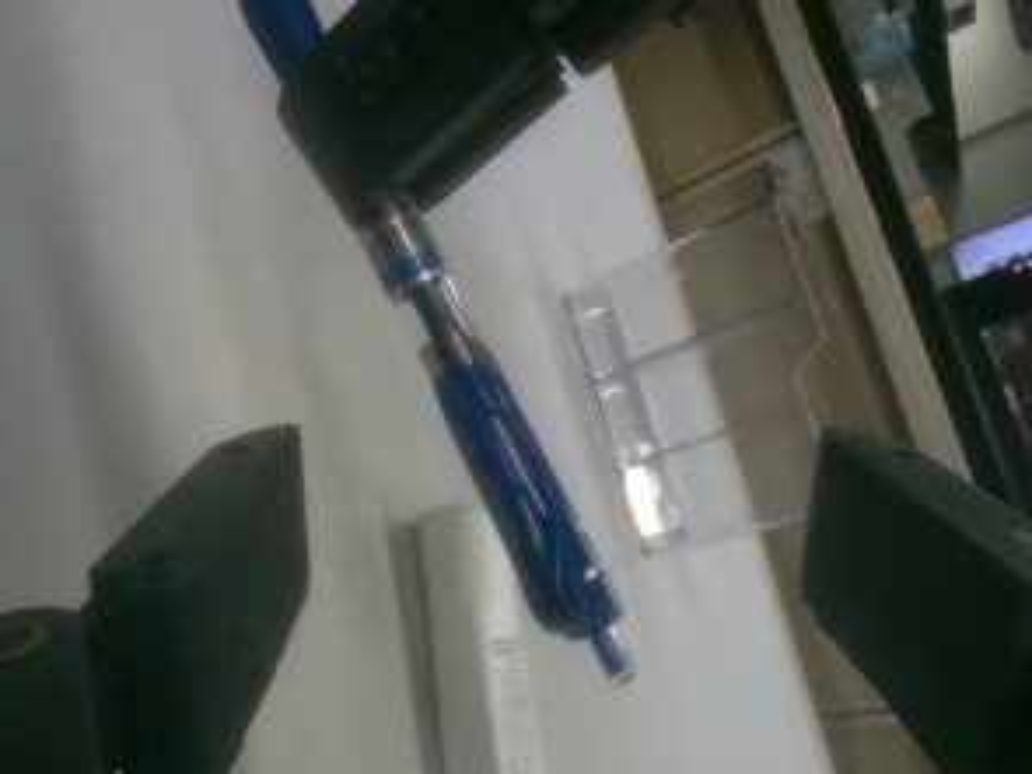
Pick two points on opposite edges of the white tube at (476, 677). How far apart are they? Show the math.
Real size ≈ 2.5 cm
Edges: (434, 683), (528, 670)
Apparent size = √((528 − 434)² + (683 − 670)²) = 95 px
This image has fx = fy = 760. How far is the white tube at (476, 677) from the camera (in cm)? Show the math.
Depth = focal length × real size ÷ apparent size = 760 × 2.5 ÷ 95 = 20.0 cm
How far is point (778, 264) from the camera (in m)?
0.298
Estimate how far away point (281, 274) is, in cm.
20.6
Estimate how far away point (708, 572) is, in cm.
39.3
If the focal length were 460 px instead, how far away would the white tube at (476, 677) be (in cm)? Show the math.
Depth = focal length × real size ÷ apparent size = 460 × 2.5 ÷ 95 = 12.1 cm
